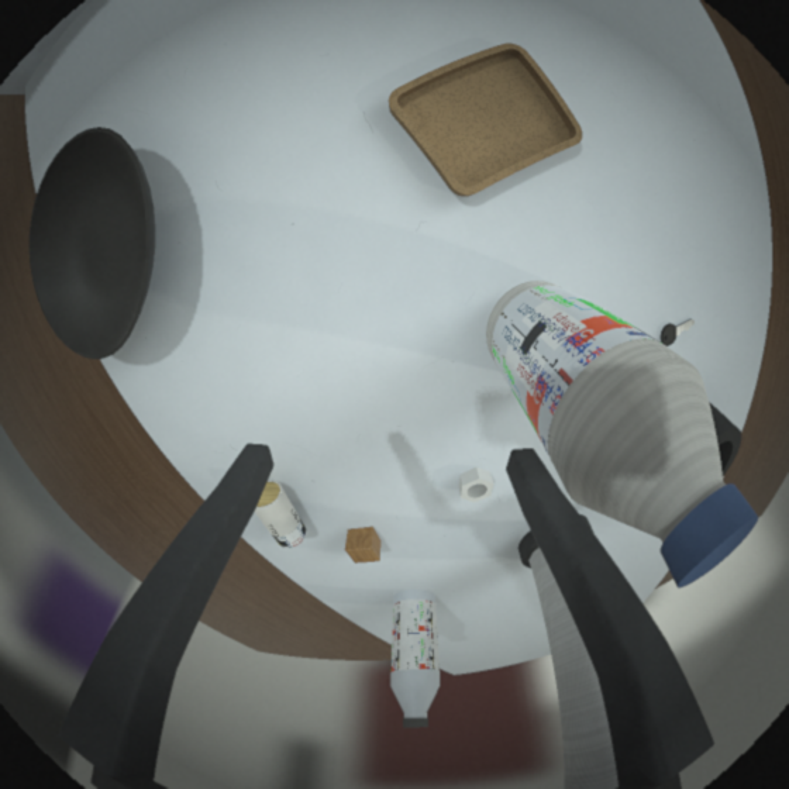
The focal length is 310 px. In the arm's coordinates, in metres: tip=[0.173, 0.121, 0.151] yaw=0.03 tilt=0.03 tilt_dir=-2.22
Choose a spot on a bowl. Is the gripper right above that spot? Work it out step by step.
Bowl: pixel (99, 247)
Where the gripper would land: (395, 340)
Error right in the image: about -0.229 m
Error up in the image: about 0.088 m
Image right, in the arm's axes = (cos(yaw), sin(yaw)) = (cos(0.03), sin(0.03)) = (1.000, 0.030)
Image up, in the arm's axes = (-sin(yaw), cos(yaw)) = (-0.030, 1.000)
Move = error right * image right + error up * image up = -0.229 * (1.000, 0.030) + 0.088 * (-0.030, 1.000) = (-0.232, 0.081) m
Goal = tip + move = (0.173, 0.121) + (-0.232, 0.081) = (-0.059, 0.202) m
Distance to move = sqrt((-0.232)^2 + 0.081^2) = 0.246 m
Lined up (within 0.02 m)? 0.246 >= 0.02, so no
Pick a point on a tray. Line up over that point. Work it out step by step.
Tray: pixel (485, 117)
Where the gripper would land: (395, 340)
Error right in the image: about 0.045 m
Error up in the image: about 0.139 m
Image right, in the arm's axes = (cos(yaw), sin(yaw)) = (cos(0.03), sin(0.03)) = (1.000, 0.030)
Image up, in the arm's axes = (-sin(yaw), cos(yaw)) = (-0.030, 1.000)
Move = error right * image right + error up * image up = 0.045 * (1.000, 0.030) + 0.139 * (-0.030, 1.000) = (0.041, 0.140) m
Goal = tip + move = (0.173, 0.121) + (0.041, 0.140) = (0.214, 0.261) m
Distance to move = sqrt(0.041^2 + 0.140^2) = 0.146 m
Lined up to begin with (within 0.02 m)? 0.146 >= 0.02, so no
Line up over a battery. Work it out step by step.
Battery: pixel (281, 516)
Where the gripper would land: (395, 340)
Error right in the image: about -0.093 m
Error up in the image: about -0.145 m
Image right, in the arm's axes = (cos(yaw), sin(yaw)) = (cos(0.03), sin(0.03)) = (1.000, 0.030)
Image up, in the arm's axes = (-sin(yaw), cos(yaw)) = (-0.030, 1.000)
Move = error right * image right + error up * image up = -0.093 * (1.000, 0.030) + (-0.145) * (-0.030, 1.000) = (-0.089, -0.148) m
Goal = tip + move = (0.173, 0.121) + (-0.089, -0.148) = (0.084, -0.027) m
Distance to move = sqrt((-0.089)^2 + (-0.148)^2) = 0.173 m
Lined up to begin with (within 0.02 m)? 0.173 >= 0.02, so no
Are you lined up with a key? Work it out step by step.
Key: pixel (674, 331)
Where the gripper would land: (395, 340)
Error right in the image: about 0.218 m
Error up in the image: about 0.028 m
Image right, in the arm's axes = (cos(yaw), sin(yaw)) = (cos(0.03), sin(0.03)) = (1.000, 0.030)
Image up, in the arm's axes = (-sin(yaw), cos(yaw)) = (-0.030, 1.000)
Move = error right * image right + error up * image up = 0.218 * (1.000, 0.030) + 0.028 * (-0.030, 1.000) = (0.217, 0.035) m
Goal = tip + move = (0.173, 0.121) + (0.217, 0.035) = (0.390, 0.156) m
Distance to move = sqrt(0.217^2 + 0.035^2) = 0.220 m
Lined up (within 0.02 m)? 0.220 >= 0.02, so no
